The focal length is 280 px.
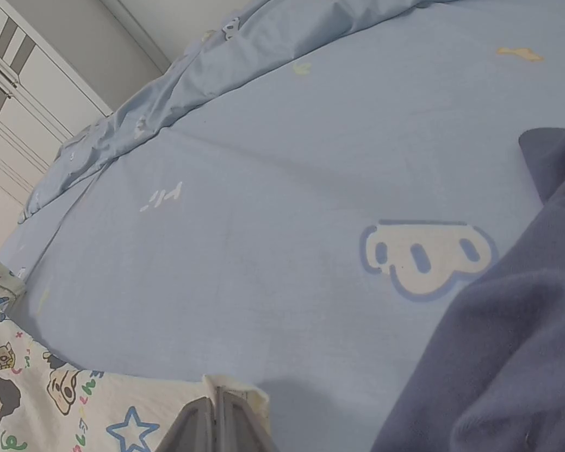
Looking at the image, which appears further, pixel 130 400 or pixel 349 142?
pixel 349 142

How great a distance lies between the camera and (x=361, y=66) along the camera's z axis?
0.838ft

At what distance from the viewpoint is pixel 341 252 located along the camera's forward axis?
13.0cm

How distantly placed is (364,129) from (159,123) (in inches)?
14.91

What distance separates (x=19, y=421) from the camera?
10.6 cm

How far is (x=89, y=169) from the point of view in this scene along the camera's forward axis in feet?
1.847

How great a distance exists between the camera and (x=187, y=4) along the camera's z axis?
1.138 metres

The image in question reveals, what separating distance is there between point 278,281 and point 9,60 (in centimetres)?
158.6

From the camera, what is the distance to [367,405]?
0.272ft

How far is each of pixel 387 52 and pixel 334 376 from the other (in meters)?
0.283

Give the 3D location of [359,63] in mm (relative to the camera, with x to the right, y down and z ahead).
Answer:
(80, -157, 262)

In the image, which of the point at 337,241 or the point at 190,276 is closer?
the point at 337,241

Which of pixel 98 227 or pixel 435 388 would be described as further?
pixel 98 227

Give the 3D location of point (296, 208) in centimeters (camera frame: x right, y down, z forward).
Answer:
(0.8, -1.0, 16.3)

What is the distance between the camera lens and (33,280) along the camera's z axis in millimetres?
316

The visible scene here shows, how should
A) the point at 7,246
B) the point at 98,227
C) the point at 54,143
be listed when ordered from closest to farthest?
the point at 98,227 → the point at 7,246 → the point at 54,143

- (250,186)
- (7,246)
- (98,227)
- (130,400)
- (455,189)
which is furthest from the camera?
(7,246)

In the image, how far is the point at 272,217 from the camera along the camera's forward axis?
0.546 feet

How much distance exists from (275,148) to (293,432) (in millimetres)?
187

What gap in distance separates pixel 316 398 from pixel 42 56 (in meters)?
1.471

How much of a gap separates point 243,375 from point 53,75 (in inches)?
56.86

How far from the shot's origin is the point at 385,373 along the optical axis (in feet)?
0.291

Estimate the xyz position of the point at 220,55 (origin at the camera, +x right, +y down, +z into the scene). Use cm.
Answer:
(-8.4, -26.7, 40.0)
